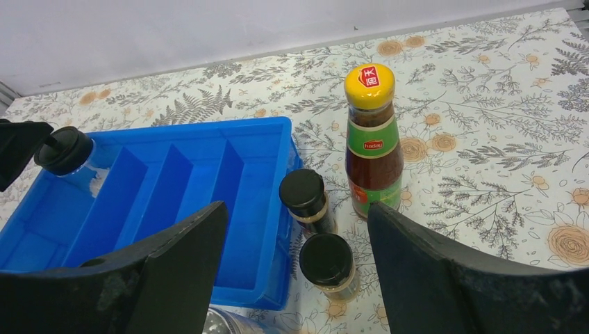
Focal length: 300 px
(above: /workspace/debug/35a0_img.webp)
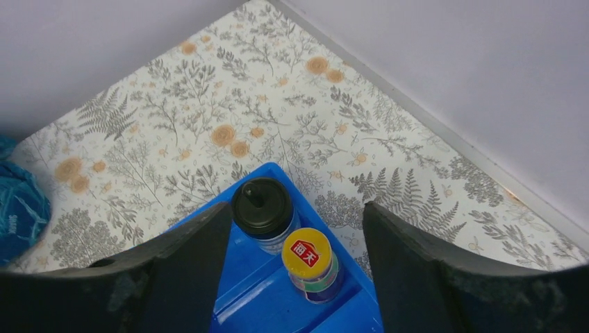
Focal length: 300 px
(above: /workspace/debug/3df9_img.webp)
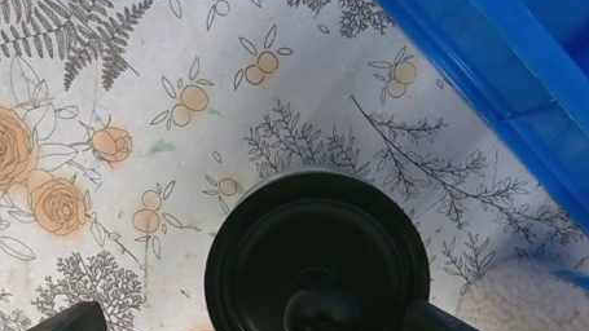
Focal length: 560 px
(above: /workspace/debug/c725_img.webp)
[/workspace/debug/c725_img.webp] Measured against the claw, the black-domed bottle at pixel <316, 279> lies right.
